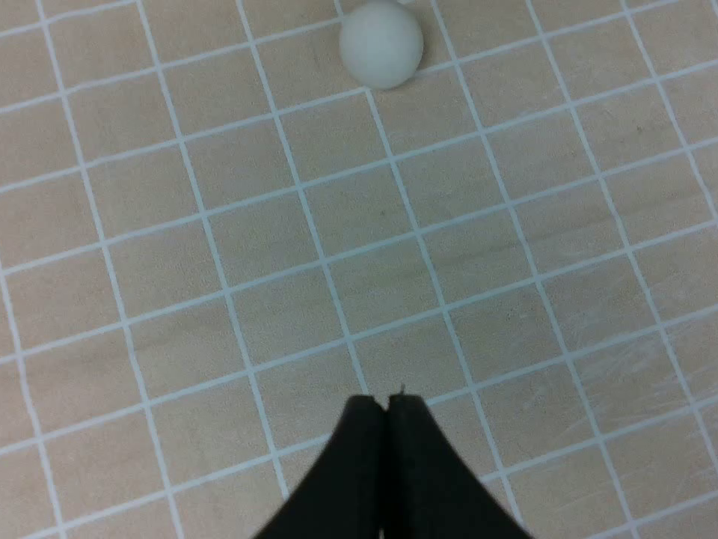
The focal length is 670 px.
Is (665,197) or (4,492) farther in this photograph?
(665,197)

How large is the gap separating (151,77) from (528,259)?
0.673 ft

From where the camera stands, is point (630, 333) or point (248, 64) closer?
point (630, 333)

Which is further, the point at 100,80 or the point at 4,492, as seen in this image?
the point at 100,80

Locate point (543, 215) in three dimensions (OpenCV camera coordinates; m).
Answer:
(0.090, -0.026, 0.329)

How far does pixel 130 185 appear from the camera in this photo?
0.33m

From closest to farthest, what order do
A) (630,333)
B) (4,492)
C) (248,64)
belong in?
(4,492) < (630,333) < (248,64)

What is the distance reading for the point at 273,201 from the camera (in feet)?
1.07

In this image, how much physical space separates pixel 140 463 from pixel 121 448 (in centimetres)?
1.1

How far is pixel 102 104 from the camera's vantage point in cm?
33.3

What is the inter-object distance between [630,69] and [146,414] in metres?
0.29

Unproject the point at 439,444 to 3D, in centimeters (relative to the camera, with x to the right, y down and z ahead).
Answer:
(1.1, 2.5, 9.6)

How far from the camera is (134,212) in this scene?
323 millimetres

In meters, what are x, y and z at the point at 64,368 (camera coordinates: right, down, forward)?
(-0.132, 0.045, 0.306)

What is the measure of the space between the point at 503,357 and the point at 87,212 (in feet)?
0.68

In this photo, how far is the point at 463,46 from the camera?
1.139ft

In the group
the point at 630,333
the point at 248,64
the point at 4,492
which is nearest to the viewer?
the point at 4,492

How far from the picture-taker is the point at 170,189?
0.33m

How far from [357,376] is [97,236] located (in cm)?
13.8

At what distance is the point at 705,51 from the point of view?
0.35 metres

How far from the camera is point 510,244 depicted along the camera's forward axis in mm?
326

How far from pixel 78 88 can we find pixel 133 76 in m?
0.03

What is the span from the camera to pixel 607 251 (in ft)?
1.07
